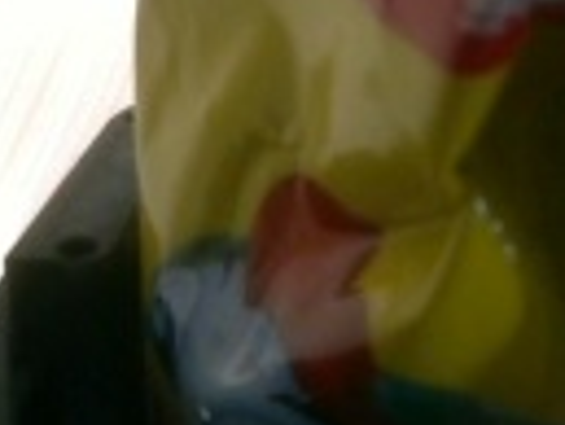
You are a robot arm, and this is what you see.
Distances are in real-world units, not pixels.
Measure how far the point at column 300, row 50 and the point at column 102, row 357 are from each other.
Answer: 3.4 centimeters.
Measure how far the point at column 405, row 286 and the point at column 304, row 129 are from each other.
Answer: 1.3 centimeters.
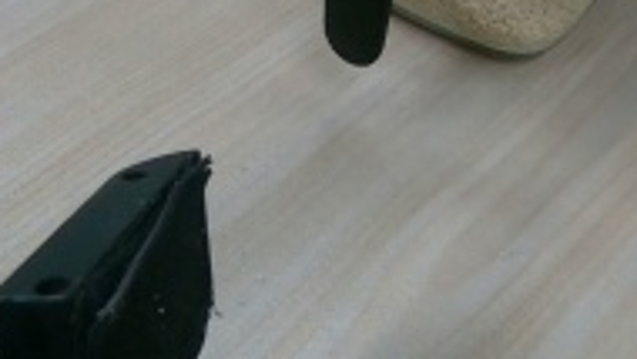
Measure how far the point at column 420, row 196 and the point at column 615, row 253 are from each other.
Answer: 4.6 centimeters.
Measure how far the point at column 548, row 139 and the point at column 115, row 266 are from each other.
Answer: 12.9 centimeters.
